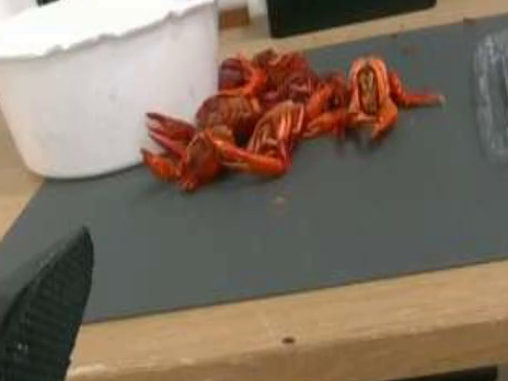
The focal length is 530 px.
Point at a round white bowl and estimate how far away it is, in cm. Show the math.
Location: (97, 69)
Edges: (1, 109), (218, 46)
Size in pixels = sqrt((218 - 1)**2 + (109 - 46)**2) = 226 px
Real size ~ 18.5 cm
Depth = focal length * real size / size in pixels = 530 * 18.5 / 226 = 43.4 cm
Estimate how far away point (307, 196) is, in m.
0.36
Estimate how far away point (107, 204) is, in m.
0.40
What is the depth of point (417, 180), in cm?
35.7
